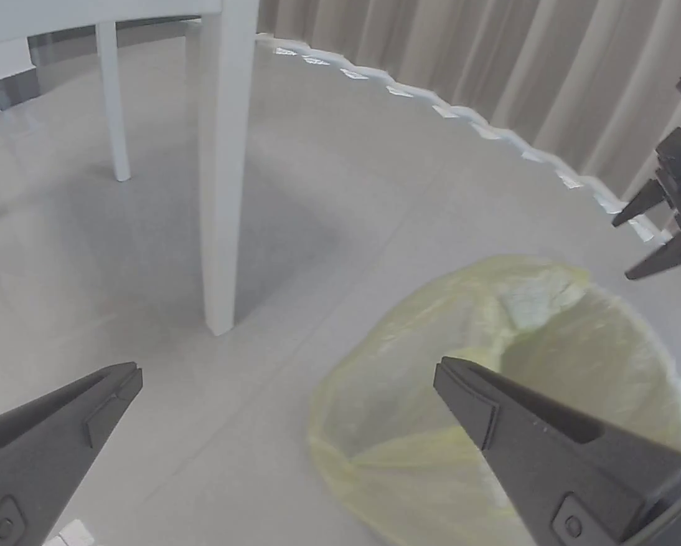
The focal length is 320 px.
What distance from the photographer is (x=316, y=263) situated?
0.55 meters

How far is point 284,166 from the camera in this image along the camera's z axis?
2.278 ft

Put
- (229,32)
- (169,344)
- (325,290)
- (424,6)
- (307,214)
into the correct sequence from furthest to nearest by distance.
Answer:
(424,6), (307,214), (325,290), (169,344), (229,32)

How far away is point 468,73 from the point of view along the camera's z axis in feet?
3.57

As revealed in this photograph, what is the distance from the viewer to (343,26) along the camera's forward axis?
47.29 inches

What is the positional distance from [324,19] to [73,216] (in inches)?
53.16

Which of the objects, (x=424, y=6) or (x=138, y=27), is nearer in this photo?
(x=424, y=6)

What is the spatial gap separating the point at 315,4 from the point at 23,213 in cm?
141.9

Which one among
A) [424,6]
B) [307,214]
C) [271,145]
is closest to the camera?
[307,214]

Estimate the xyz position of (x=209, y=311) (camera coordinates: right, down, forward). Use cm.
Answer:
(-16.2, 5.2, 38.7)

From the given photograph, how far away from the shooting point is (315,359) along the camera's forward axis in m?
0.45

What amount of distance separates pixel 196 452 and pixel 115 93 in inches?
21.44

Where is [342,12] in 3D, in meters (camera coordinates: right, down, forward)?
(0.055, -1.154, 1.161)

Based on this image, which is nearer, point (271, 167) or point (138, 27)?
point (271, 167)

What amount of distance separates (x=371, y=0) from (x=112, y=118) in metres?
1.17

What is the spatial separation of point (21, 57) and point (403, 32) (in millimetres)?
1383

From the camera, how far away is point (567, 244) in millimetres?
829

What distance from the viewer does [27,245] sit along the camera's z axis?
0.38m

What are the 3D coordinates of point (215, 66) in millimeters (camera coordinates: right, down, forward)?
(-75, -129, 164)

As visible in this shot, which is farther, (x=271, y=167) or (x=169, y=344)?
(x=271, y=167)

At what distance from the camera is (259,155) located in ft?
2.29

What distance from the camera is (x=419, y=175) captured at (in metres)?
0.82

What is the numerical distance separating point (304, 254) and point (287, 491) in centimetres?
35.4
